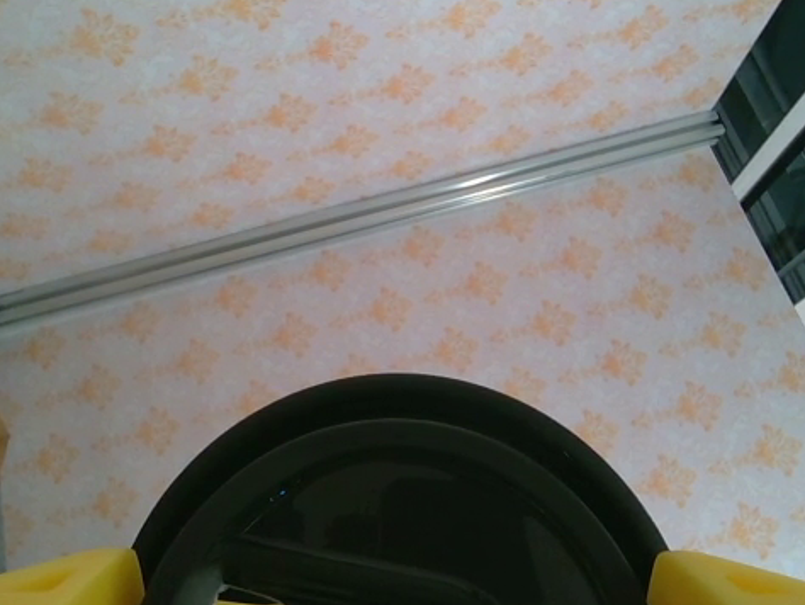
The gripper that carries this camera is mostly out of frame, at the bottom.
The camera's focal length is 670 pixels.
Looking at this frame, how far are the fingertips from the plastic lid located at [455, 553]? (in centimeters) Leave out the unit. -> 1
